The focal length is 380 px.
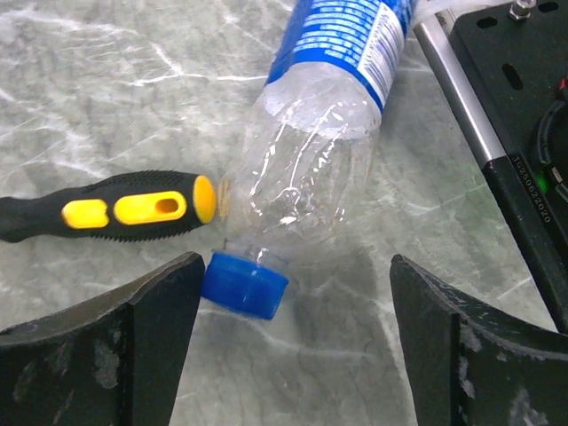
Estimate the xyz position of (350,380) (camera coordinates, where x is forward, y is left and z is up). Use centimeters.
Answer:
(15.5, -2.7, -6.9)

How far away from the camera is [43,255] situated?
18.8cm

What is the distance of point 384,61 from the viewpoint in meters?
0.152

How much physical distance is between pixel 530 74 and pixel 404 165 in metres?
0.079

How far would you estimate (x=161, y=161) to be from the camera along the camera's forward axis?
0.198 m

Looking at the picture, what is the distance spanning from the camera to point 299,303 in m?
0.168

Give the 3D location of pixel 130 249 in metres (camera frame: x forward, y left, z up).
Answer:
(0.184, 0.072, -0.017)

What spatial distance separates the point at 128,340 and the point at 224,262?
47mm

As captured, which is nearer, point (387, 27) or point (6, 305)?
point (387, 27)

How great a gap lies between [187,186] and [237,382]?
8.4cm

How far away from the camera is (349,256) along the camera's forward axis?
172 millimetres

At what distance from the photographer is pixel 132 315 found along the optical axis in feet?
0.302

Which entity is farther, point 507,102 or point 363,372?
point 507,102

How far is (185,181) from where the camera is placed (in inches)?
6.41

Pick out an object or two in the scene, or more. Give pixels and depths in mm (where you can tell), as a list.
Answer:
- yellow-and-black screwdriver (114, 209): 160 mm
- clear plastic bottle (310, 169)
- black base rail (504, 151): 176 mm

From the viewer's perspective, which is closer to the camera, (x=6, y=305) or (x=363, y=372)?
(x=363, y=372)

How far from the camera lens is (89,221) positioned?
0.165 meters

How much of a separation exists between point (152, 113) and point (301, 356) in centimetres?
14.5
